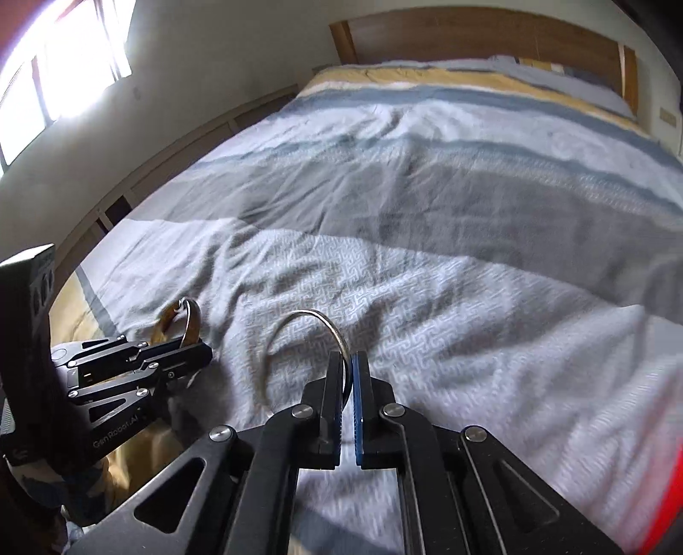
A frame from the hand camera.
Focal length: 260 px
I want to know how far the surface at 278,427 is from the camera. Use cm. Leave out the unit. 7.0
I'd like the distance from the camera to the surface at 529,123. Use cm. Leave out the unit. 35.7
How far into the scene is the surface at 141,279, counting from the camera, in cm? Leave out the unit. 26.4
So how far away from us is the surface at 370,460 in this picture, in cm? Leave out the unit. 6.5
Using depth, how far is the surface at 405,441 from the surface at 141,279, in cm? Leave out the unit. 35.1
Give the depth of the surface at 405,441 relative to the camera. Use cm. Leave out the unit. 6.5
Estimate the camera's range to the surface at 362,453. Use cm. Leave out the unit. 6.5
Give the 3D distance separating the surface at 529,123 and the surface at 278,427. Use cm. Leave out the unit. 61.7
